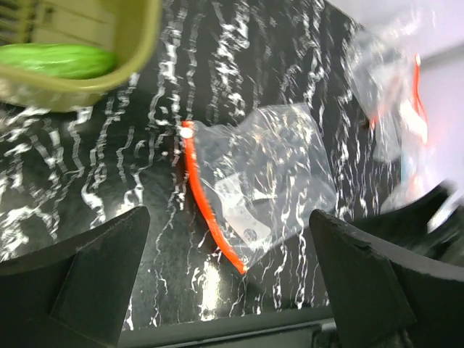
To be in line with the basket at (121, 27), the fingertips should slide 153 millimeters left.
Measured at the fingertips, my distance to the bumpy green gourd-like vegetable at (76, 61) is 288 millimeters.
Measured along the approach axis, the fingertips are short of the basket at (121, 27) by 320 millimeters.
